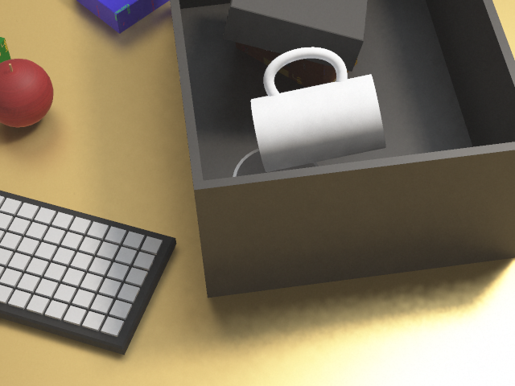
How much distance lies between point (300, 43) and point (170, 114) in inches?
7.22

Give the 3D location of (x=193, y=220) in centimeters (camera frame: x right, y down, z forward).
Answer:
(-6.4, 2.8, 113.7)

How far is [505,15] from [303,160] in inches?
15.50

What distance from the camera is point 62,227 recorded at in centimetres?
111.7

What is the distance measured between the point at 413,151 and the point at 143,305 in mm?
326

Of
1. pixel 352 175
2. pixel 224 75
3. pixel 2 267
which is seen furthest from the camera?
pixel 224 75

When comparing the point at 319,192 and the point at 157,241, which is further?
the point at 157,241

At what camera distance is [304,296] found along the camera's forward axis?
1.080 meters

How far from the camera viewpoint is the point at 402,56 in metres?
1.259

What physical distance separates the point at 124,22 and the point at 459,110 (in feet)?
1.274

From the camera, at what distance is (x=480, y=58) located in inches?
43.51

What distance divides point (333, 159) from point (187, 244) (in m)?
0.178

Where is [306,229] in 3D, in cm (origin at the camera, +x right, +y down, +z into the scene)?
(4.3, 3.3, 101.4)

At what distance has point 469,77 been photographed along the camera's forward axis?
3.797 ft

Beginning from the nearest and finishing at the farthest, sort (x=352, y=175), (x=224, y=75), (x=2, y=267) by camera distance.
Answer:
(x=352, y=175), (x=2, y=267), (x=224, y=75)

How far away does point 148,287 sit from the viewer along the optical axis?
3.527ft

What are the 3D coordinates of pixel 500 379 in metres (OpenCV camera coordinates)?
(0.217, 0.167, 1.022)

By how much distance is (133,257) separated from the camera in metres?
1.092

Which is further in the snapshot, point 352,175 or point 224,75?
point 224,75

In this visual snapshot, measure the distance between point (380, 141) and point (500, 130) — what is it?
0.410ft

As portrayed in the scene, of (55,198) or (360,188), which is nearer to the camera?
(360,188)

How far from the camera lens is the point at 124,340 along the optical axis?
104.1 centimetres

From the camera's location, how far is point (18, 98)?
3.833ft
